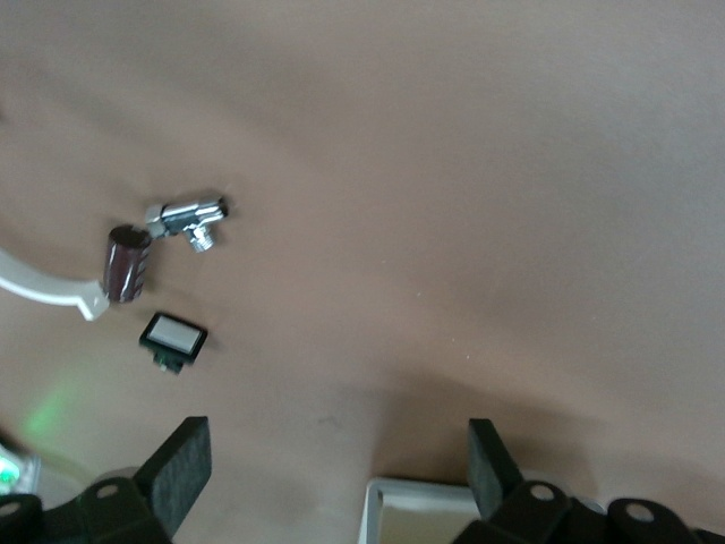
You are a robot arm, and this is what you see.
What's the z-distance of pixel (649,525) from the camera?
About 0.092 meters from the camera.
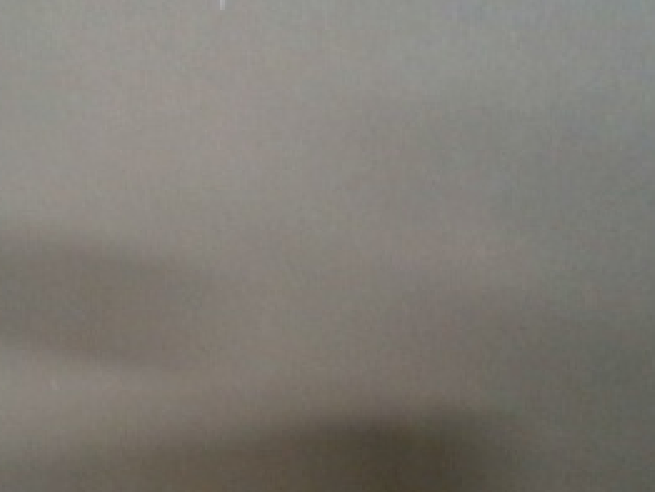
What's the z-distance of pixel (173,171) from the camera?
About 0.256 meters from the camera.
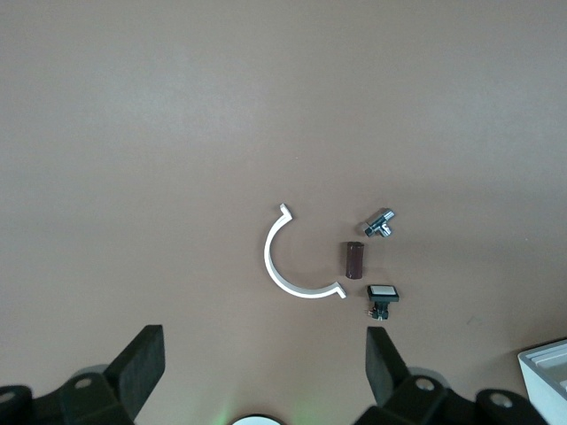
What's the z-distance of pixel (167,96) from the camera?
About 0.573 meters from the camera.
